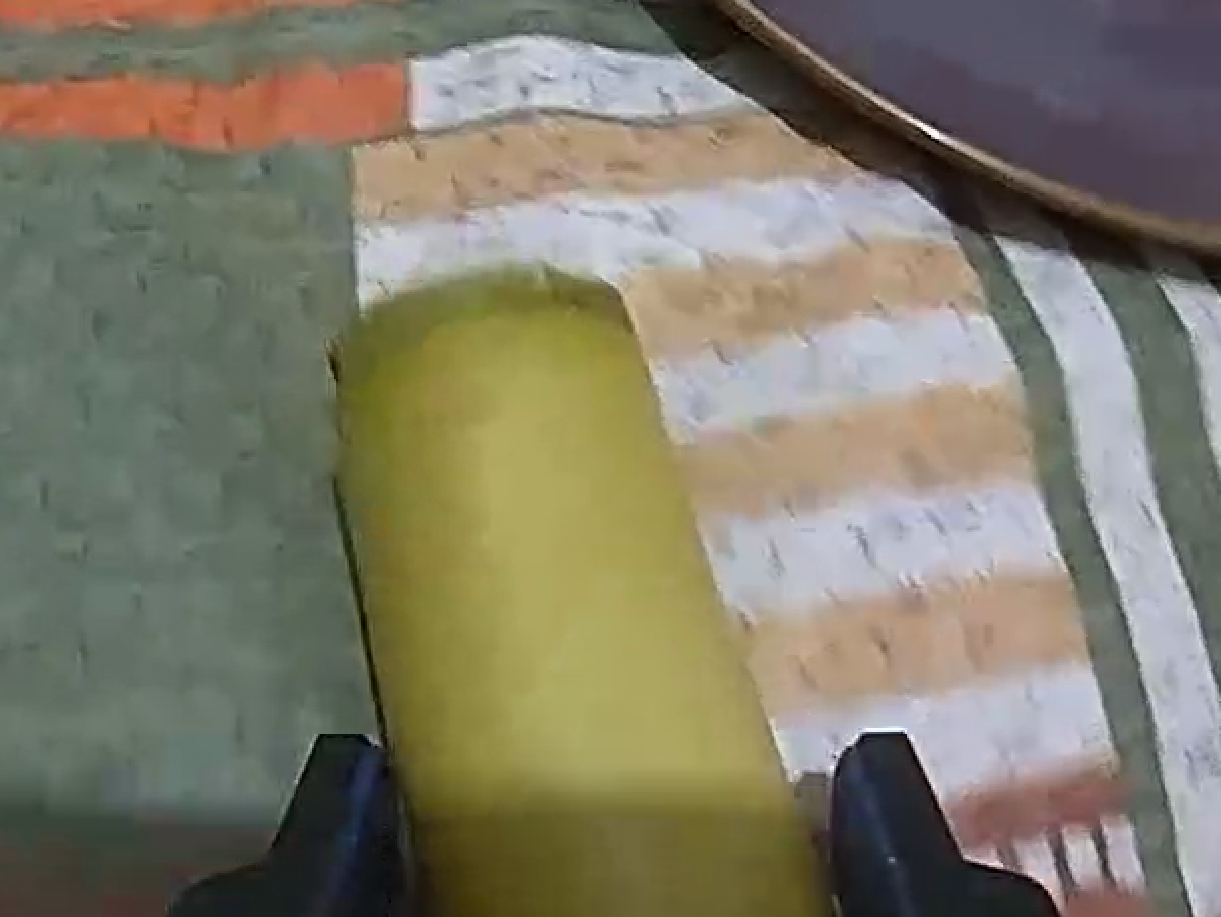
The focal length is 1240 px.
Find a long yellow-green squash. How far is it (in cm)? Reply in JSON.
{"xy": [557, 684], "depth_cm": 11.4}
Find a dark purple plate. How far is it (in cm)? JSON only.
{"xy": [1099, 1], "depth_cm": 19.5}
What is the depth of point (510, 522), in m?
0.118
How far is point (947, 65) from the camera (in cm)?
17.4
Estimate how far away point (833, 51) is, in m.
0.165
